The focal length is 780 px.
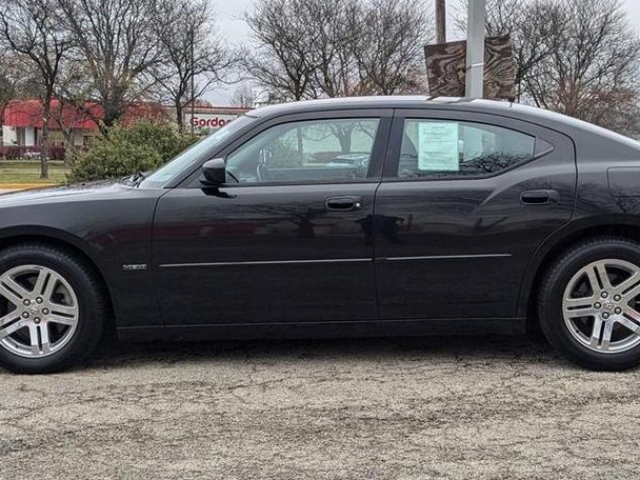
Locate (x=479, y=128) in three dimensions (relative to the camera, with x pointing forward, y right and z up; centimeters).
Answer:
(446, 92, 64)

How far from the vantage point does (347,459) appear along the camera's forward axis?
316 cm

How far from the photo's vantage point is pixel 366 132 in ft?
14.7

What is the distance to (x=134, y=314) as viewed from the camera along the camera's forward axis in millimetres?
4365

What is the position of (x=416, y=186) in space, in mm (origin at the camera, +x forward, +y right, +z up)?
(4357, 540, 298)

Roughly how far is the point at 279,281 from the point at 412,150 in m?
1.06

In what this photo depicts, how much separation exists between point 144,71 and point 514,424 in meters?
36.6

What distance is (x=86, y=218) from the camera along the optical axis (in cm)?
435

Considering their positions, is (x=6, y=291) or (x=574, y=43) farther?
(x=574, y=43)

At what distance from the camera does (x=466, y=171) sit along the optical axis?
174 inches

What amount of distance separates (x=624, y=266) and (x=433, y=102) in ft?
4.71

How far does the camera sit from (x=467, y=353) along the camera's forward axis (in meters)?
4.70

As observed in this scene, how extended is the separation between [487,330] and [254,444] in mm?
1673

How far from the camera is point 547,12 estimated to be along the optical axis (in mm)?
45147

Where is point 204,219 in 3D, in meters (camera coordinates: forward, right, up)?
(4.31, -0.63, 0.11)

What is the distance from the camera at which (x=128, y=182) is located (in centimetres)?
475

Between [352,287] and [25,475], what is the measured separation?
75.9 inches

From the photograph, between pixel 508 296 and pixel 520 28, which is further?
pixel 520 28

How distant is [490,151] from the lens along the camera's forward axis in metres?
4.44

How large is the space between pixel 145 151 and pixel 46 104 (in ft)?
94.8

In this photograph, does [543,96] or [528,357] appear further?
[543,96]
